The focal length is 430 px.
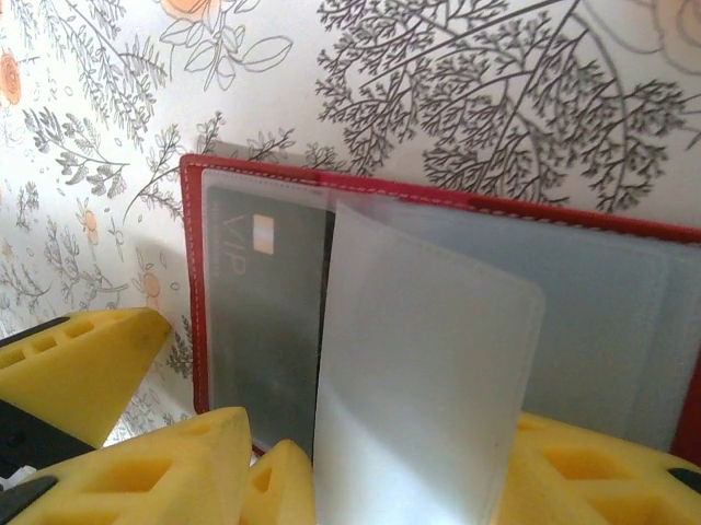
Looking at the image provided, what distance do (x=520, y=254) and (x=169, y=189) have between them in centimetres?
13.4

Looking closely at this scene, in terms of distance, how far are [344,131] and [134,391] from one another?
0.147m

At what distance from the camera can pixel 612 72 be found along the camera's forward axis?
0.075 meters

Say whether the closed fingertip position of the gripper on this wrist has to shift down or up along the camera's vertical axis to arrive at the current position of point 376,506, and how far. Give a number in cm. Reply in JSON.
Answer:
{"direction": "down", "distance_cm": 2.7}

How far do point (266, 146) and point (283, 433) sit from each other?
0.093m

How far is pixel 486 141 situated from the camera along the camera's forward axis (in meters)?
0.091

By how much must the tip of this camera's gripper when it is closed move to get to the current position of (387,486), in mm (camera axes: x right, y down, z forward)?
(7, 20, 12)

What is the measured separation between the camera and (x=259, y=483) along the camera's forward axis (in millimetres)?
106

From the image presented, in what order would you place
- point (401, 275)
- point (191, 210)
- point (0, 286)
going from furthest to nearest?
point (0, 286) > point (191, 210) > point (401, 275)

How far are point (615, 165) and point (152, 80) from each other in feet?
0.507

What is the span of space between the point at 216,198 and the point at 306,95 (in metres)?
0.044

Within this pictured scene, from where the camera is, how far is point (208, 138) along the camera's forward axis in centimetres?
14.5

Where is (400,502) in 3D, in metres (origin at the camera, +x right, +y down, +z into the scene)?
(0.011, 0.058, 0.103)

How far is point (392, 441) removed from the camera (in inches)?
4.11

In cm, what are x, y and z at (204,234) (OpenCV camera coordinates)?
(-5.1, -0.9, 14.5)

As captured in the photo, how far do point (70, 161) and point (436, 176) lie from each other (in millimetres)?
201

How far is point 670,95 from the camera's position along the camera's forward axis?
0.234ft

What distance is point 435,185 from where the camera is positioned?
10.0 cm

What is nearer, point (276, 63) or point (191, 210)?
point (276, 63)

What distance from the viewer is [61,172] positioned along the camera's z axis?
223 mm

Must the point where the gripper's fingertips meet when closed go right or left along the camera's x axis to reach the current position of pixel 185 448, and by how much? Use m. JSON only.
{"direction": "left", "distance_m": 0.029}

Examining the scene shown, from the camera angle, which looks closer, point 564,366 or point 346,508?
point 564,366

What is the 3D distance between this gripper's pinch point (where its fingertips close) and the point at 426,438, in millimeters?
17

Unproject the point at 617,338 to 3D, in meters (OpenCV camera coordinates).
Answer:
(0.051, 0.015, 0.081)

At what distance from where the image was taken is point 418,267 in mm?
94

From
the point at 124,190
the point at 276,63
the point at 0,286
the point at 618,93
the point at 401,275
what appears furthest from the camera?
the point at 0,286
